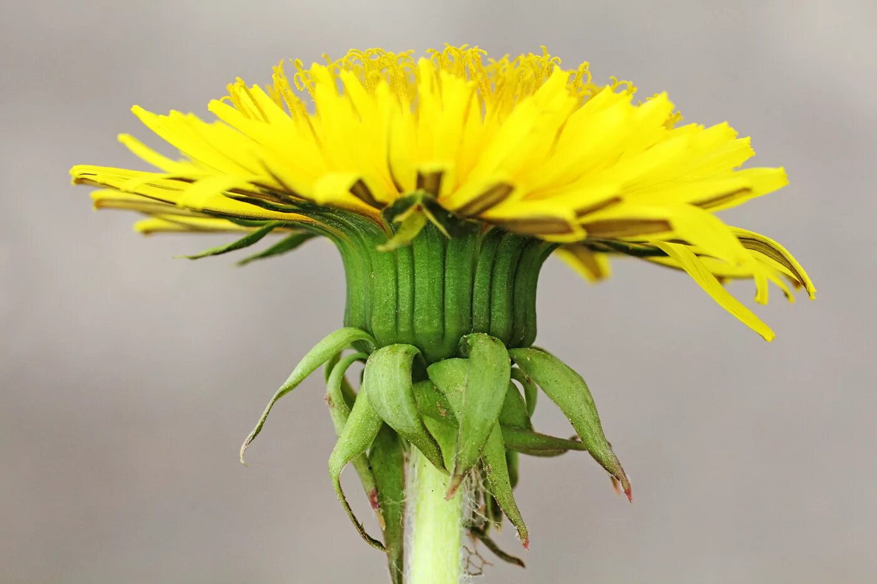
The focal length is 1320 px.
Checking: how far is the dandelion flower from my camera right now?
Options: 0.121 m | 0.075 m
0.075 m
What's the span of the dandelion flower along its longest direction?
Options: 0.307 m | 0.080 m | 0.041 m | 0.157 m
0.041 m
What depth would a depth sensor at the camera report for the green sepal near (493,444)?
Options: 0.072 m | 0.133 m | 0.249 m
0.072 m
